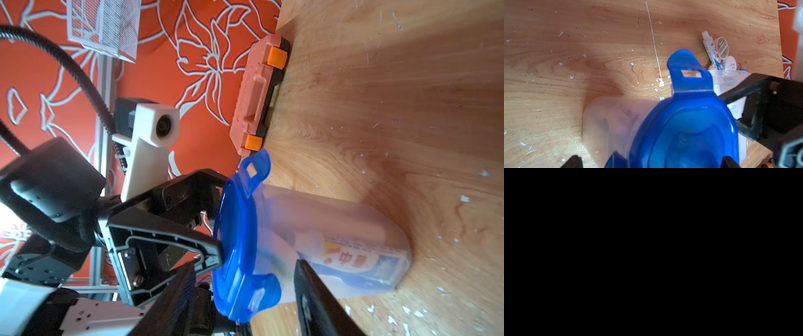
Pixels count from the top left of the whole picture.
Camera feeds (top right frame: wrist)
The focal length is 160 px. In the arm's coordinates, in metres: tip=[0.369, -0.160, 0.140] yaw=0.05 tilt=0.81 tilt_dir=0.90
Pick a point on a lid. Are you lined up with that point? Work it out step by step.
Lid: at (682, 158)
Going straight down, the gripper lands at: (653, 164)
Offset right in the picture: about 0.005 m
Offset up in the picture: about 0.008 m
Picture right, in the arm's axes = (cos(yaw), sin(yaw)) = (cos(0.05), sin(0.05)) = (0.999, 0.050)
Picture up, in the arm's axes = (-sin(yaw), cos(yaw)) = (-0.050, 0.999)
Move = offset right * picture right + offset up * picture up = 0.005 * (0.999, 0.050) + 0.008 * (-0.050, 0.999) = (0.005, 0.008) m
Goal = tip + move = (0.369, -0.160) + (0.005, 0.008) = (0.374, -0.152) m
Distance to move = sqrt(0.005^2 + 0.008^2) = 0.009 m
Lined up (within 0.02 m)? 0.009 < 0.02, so yes
